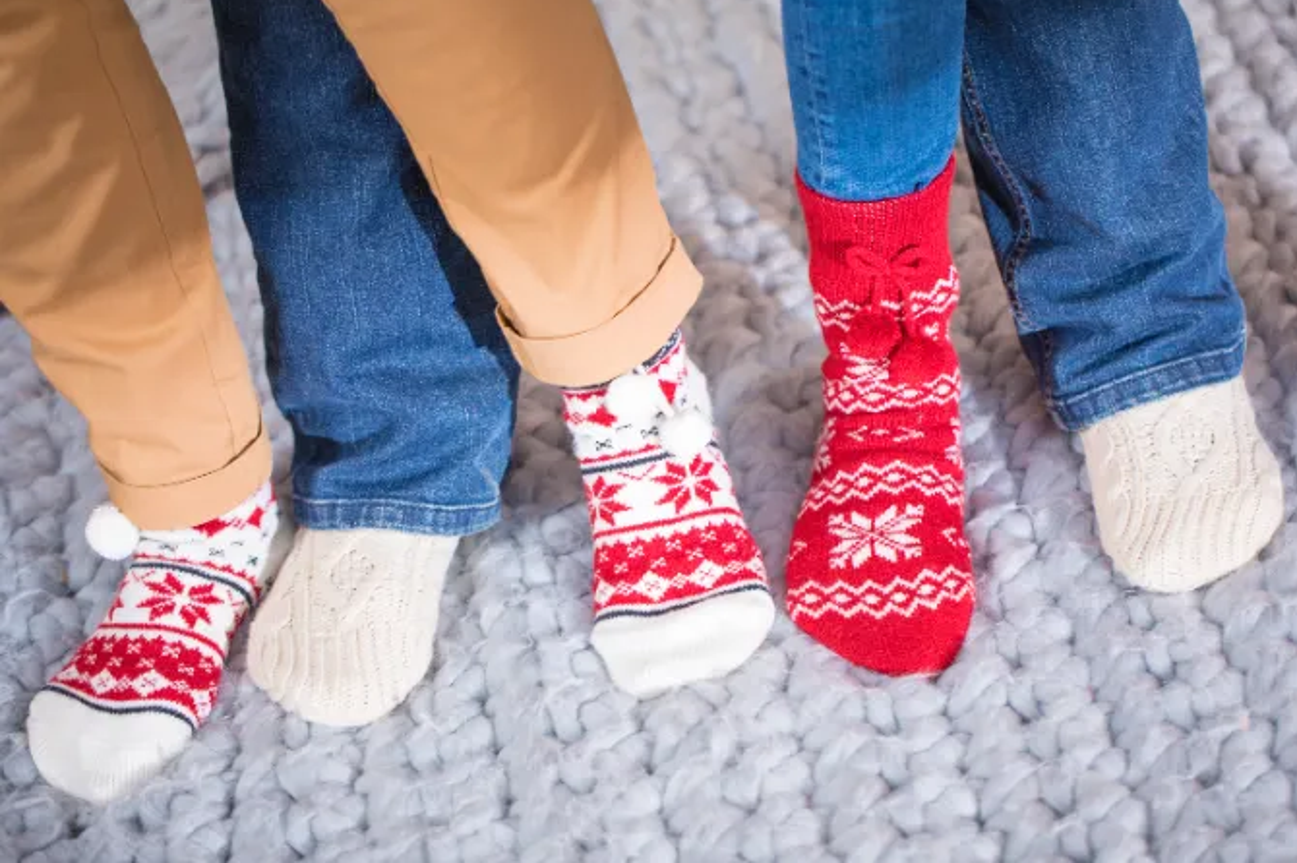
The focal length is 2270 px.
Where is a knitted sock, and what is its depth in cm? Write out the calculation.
Pixel: (883, 440)
Edge pixels: (883, 672), (887, 200)
Size in pixels = √((887 - 883)² + (672 - 200)²) = 472 px
True size ≈ 25.0 cm
Distance from the camera = focal length × true size / size in pixels = 2270 × 25.0 / 472 = 120.2 cm
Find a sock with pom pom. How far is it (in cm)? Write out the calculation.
Pixel: (666, 531)
Edge pixels: (639, 368), (690, 678)
Size in pixels = √((690 - 639)² + (678 - 368)²) = 314 px
True size ≈ 16.5 cm
Distance from the camera = focal length × true size / size in pixels = 2270 × 16.5 / 314 = 119.3 cm
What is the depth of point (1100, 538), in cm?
122.1
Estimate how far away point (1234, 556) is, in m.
1.186
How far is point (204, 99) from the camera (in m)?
1.557
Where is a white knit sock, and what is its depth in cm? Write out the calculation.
Pixel: (1183, 486)
Edge pixels: (1148, 589), (1220, 384)
Size in pixels = √((1220 - 1148)² + (589 - 384)²) = 217 px
True size ≈ 11.5 cm
Distance from the camera = focal length × true size / size in pixels = 2270 × 11.5 / 217 = 120.3 cm
